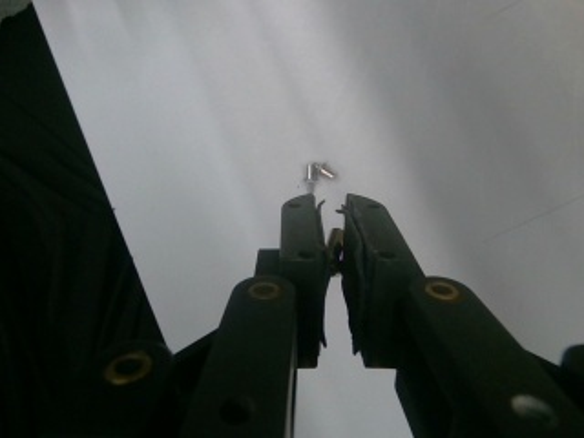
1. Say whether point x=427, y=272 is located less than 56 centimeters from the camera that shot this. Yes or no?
yes
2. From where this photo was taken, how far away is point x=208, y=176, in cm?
26.5 centimeters
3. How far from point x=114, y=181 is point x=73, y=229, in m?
0.108 meters
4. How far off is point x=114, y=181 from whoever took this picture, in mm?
275 millimeters
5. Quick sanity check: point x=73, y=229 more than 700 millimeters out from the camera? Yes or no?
no
